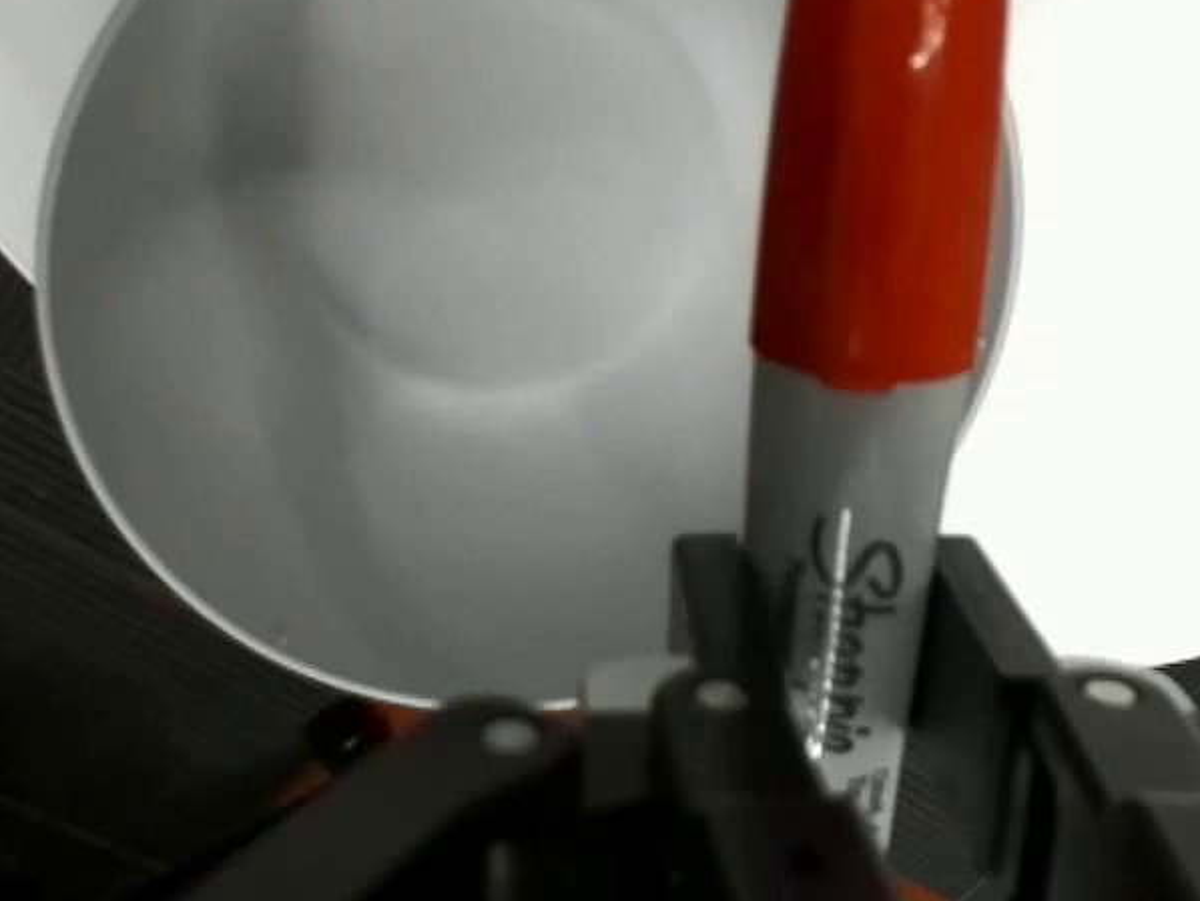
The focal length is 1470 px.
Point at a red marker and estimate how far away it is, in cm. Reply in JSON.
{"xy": [895, 15], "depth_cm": 13.3}
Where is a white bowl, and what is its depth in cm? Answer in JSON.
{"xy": [396, 255], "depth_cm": 31.0}
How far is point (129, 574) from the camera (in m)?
1.284
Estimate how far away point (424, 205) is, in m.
0.306
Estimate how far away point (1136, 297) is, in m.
0.356
